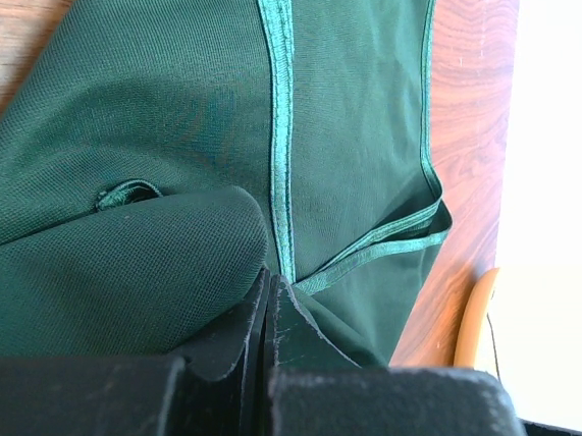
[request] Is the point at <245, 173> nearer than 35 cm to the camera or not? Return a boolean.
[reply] true
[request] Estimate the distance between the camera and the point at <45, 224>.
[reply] 9.1 cm
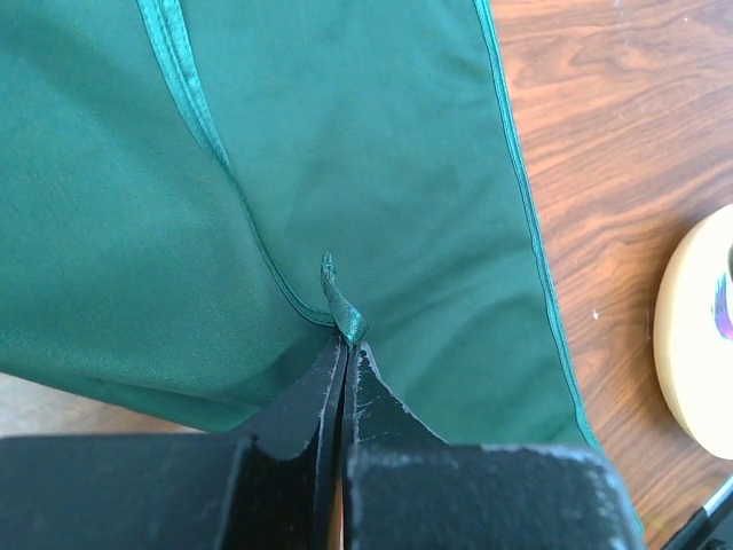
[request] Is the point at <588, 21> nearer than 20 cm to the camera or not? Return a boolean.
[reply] false
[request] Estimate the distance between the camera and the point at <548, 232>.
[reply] 28.6 cm
